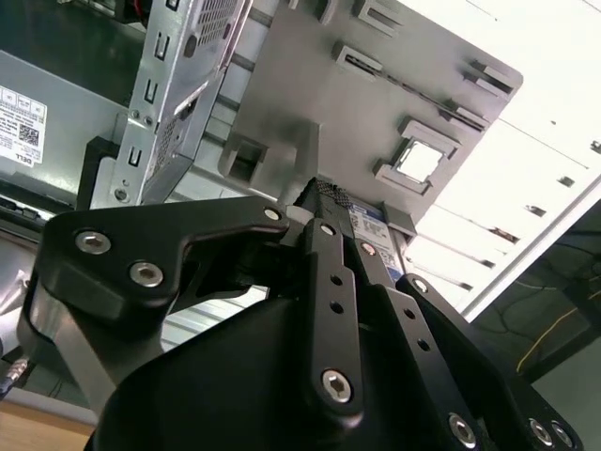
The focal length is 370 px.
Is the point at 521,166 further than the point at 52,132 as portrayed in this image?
Yes

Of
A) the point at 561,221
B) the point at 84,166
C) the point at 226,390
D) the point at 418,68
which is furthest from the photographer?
the point at 561,221

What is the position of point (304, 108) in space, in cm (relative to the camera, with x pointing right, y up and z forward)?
(0.5, 10.5, 34.2)

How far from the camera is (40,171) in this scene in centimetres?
21.7

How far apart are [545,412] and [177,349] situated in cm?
8.6

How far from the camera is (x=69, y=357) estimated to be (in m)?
0.072

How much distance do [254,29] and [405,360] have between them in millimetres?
311

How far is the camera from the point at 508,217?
1.322 feet

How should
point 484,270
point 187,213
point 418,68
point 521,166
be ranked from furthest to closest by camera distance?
1. point 484,270
2. point 521,166
3. point 418,68
4. point 187,213

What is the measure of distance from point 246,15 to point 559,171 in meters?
0.336

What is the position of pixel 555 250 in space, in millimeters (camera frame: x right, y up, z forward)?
(956, -103, 1372)

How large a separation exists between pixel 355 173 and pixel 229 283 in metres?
0.283

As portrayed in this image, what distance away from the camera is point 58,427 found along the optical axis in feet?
2.810

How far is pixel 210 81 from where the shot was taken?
272mm

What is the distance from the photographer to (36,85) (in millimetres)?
192

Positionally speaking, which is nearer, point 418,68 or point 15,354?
point 418,68

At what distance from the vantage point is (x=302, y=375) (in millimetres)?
65

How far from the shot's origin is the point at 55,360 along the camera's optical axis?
0.080m

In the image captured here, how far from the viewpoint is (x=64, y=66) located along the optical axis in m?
0.299

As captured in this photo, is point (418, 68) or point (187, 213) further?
point (418, 68)

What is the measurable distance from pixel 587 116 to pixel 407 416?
39.1cm

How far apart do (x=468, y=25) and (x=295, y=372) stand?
0.336 metres

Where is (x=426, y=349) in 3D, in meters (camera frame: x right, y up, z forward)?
(0.030, -0.030, 0.088)
